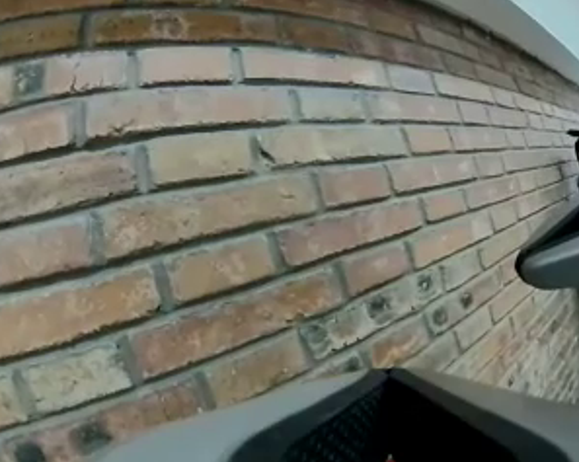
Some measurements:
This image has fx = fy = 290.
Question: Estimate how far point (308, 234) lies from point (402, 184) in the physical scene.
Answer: 6.9 inches.

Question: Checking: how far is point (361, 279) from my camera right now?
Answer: 14.6 inches.

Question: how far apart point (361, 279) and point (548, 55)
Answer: 38.7 inches.

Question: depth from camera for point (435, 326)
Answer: 16.1 inches.

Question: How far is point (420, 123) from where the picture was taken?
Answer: 17.6 inches.

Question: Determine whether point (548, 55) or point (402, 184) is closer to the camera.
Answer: Point (402, 184).

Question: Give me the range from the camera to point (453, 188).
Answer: 18.2 inches.

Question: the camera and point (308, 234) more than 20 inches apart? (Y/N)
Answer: N.

